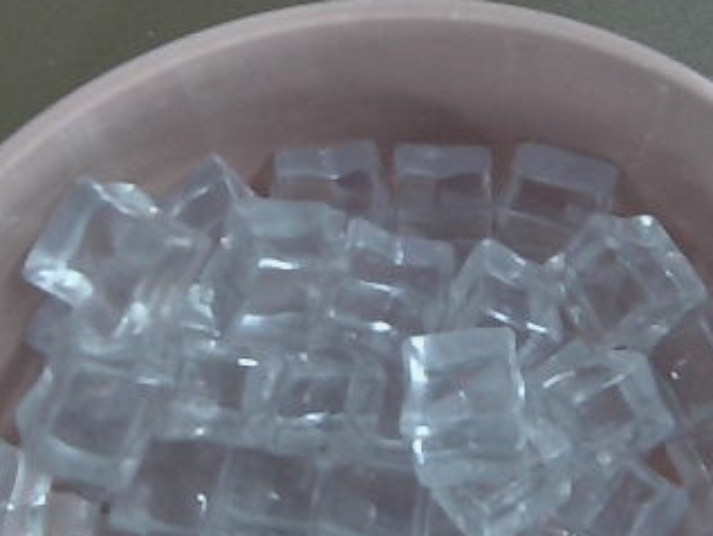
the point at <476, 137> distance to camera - 8.6 in
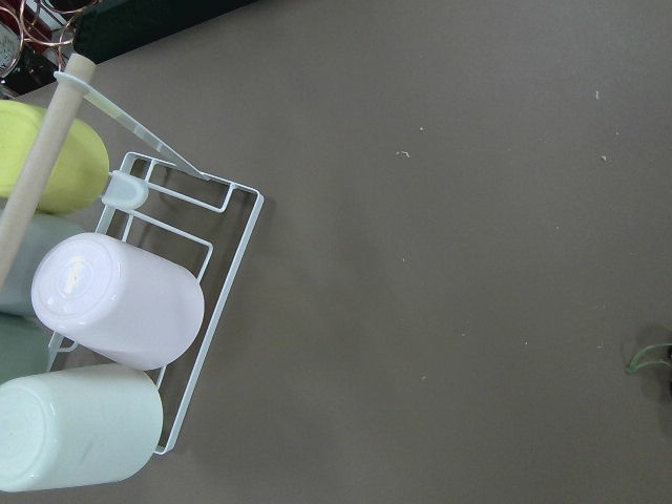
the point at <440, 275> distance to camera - 15.6 in
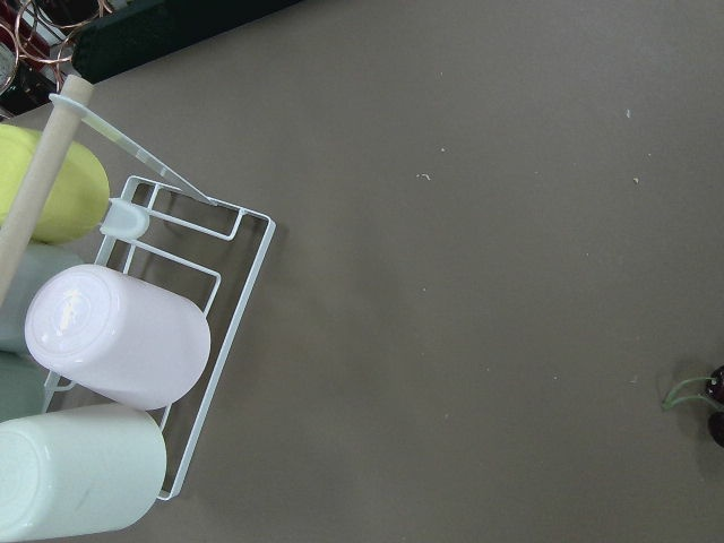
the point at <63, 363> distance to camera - 10.2 in
